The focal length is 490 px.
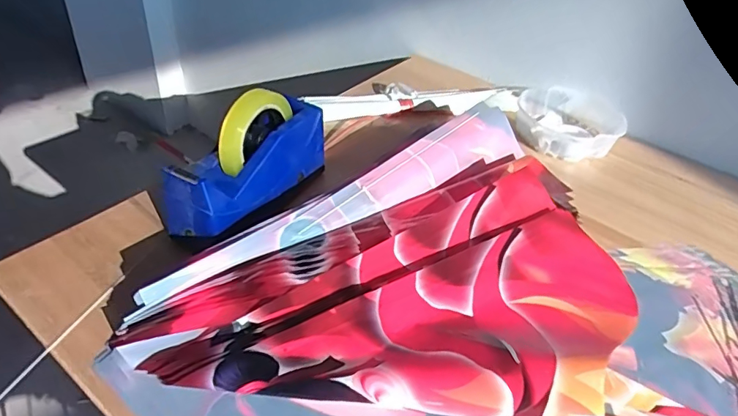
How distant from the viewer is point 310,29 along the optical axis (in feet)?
4.018

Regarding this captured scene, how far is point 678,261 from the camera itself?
569mm

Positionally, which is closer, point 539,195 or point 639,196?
point 539,195

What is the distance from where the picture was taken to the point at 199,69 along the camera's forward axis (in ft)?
4.536

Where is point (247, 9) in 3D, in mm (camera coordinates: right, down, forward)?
(-291, -477, 1169)

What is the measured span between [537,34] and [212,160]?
683 mm

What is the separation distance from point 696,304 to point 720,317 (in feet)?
0.076

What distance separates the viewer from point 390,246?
1.632 ft

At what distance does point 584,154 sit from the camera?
715mm

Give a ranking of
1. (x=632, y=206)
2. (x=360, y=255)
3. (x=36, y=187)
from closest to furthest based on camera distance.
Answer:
(x=360, y=255)
(x=632, y=206)
(x=36, y=187)

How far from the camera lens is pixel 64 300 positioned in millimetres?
451

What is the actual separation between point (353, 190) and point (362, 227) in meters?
0.043

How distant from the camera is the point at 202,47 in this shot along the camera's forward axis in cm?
131.1

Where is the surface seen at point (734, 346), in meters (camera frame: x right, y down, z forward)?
(0.361, 0.136, 0.481)

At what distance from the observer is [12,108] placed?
1.436m

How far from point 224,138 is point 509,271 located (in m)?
0.321

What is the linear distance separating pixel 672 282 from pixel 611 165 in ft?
0.741

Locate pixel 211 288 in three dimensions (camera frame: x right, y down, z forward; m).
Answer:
(-0.140, 0.072, 0.435)

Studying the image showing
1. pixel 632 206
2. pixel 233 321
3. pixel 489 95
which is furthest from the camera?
pixel 489 95

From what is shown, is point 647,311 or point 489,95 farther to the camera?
point 489,95

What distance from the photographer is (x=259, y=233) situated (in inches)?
18.37

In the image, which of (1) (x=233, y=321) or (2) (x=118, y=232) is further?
(2) (x=118, y=232)

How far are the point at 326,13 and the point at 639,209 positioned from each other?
0.794 meters
